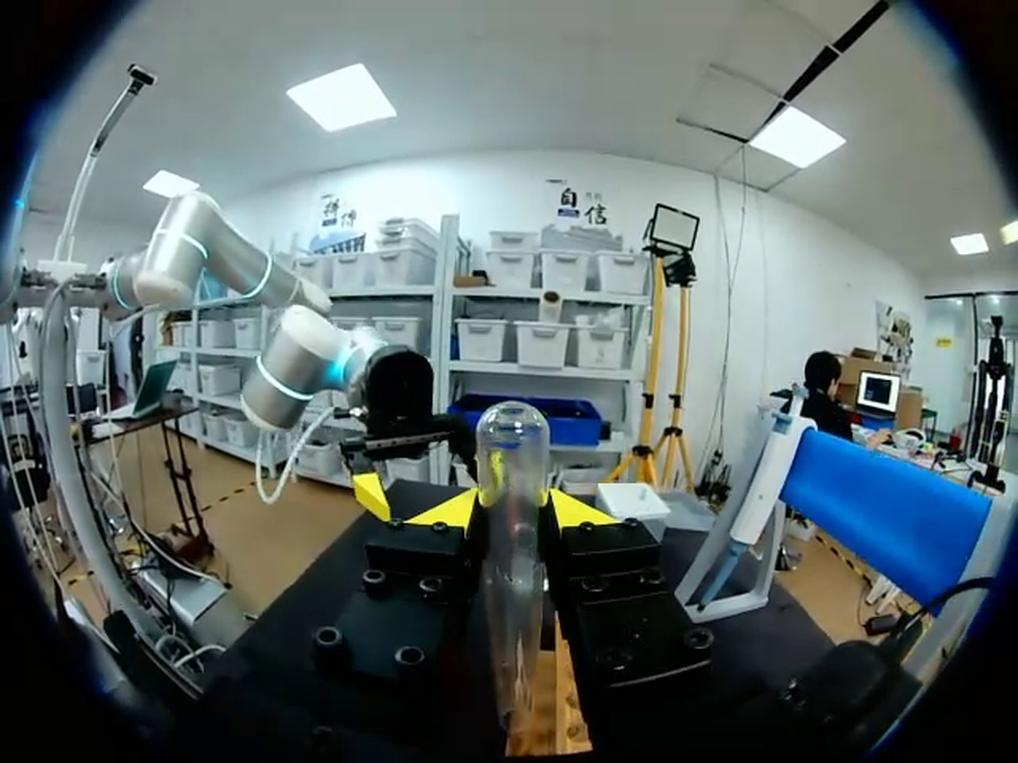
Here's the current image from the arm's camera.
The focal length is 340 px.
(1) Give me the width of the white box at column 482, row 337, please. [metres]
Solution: 0.25
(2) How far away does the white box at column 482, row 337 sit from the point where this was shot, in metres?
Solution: 1.86
